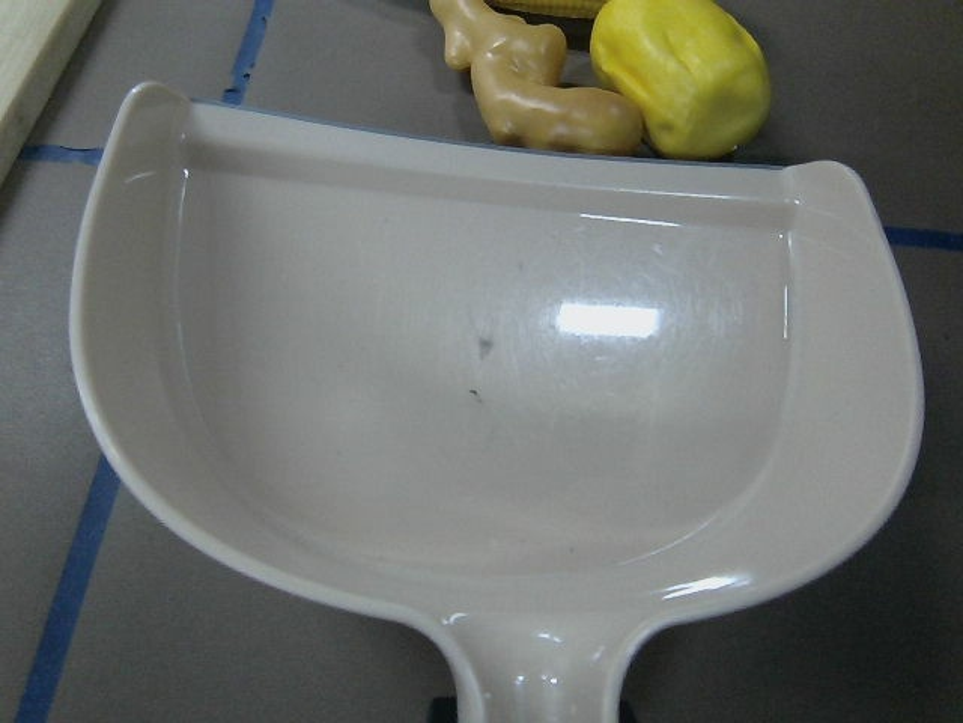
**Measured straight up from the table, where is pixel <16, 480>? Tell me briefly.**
It's 0 millimetres up.

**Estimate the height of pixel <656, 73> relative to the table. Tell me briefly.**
Its height is 40 millimetres.

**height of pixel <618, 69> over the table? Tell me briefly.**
It's 31 millimetres up.

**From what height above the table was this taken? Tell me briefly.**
The camera is at 249 millimetres.

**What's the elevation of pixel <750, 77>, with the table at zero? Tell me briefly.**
Its height is 44 millimetres.

